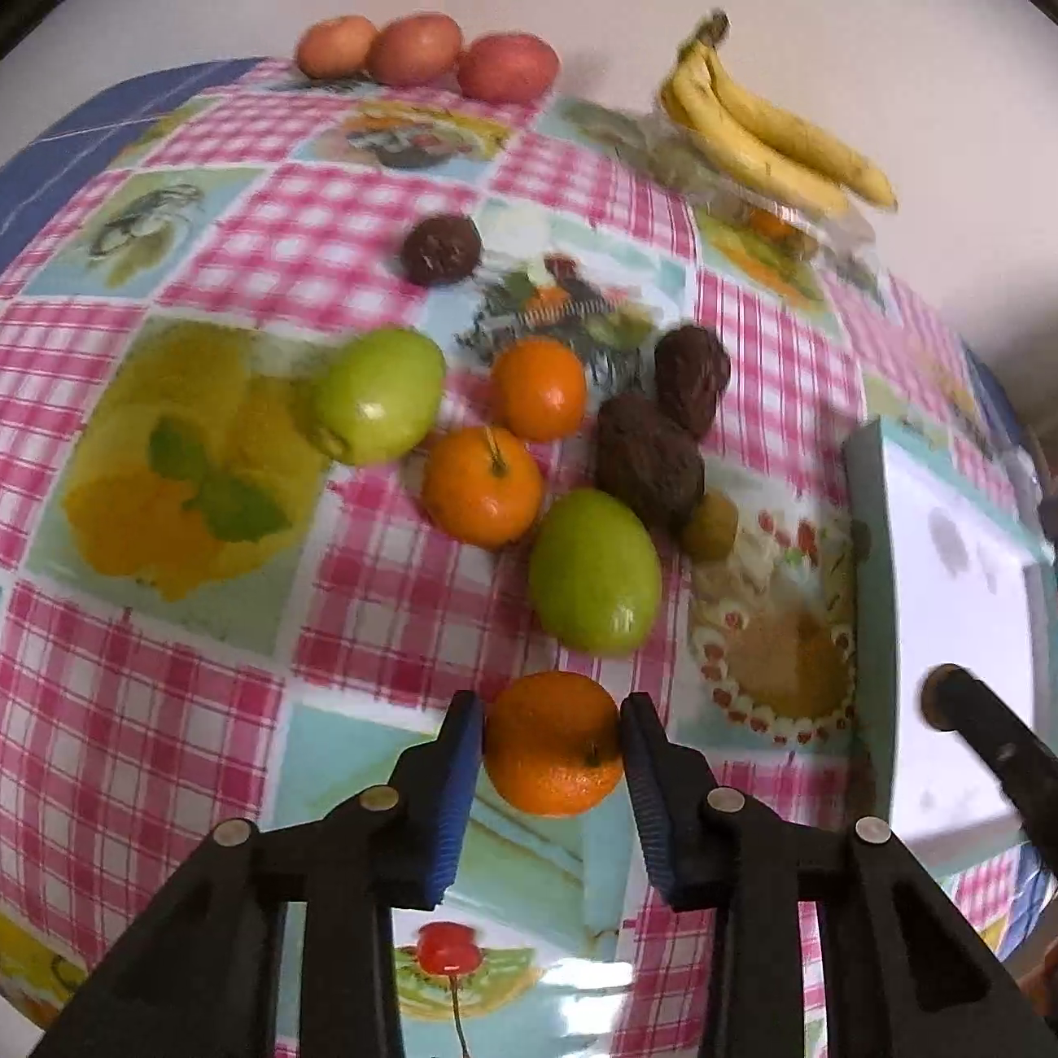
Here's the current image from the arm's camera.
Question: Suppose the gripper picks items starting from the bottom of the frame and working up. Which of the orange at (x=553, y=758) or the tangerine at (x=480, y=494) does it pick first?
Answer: the orange

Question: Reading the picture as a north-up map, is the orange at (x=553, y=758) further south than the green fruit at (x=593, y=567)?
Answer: yes

